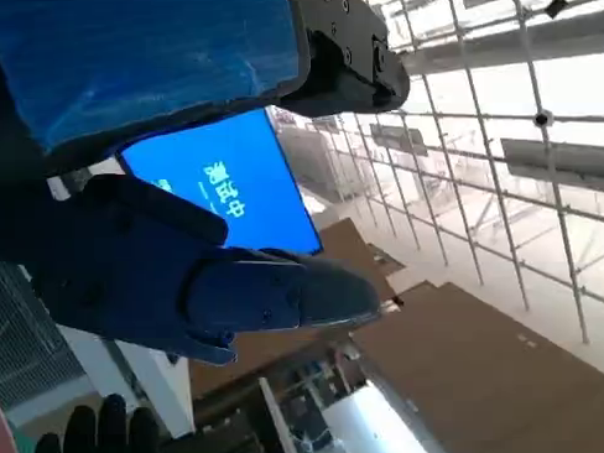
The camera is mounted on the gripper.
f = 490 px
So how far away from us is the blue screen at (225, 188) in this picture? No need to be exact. 120 centimeters from the camera.
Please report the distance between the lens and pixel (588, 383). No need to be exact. About 267 centimeters.
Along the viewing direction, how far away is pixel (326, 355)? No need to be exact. 335 centimeters or so.
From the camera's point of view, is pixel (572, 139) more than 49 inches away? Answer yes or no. Yes.
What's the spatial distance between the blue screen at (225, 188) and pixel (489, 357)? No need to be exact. Estimated: 244 centimeters.
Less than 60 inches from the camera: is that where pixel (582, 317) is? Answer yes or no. No.
